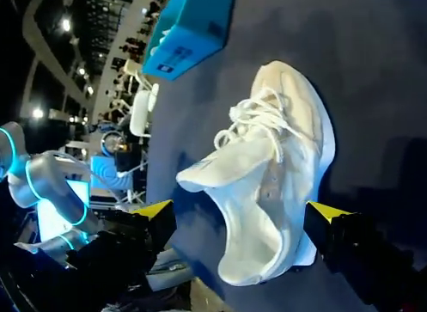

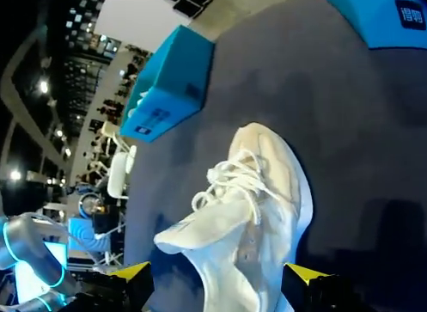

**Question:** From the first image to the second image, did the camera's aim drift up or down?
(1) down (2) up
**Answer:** 2

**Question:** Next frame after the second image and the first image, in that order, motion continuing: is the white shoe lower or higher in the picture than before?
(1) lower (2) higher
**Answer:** 2

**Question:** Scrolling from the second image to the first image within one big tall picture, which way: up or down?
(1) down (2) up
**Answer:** 1

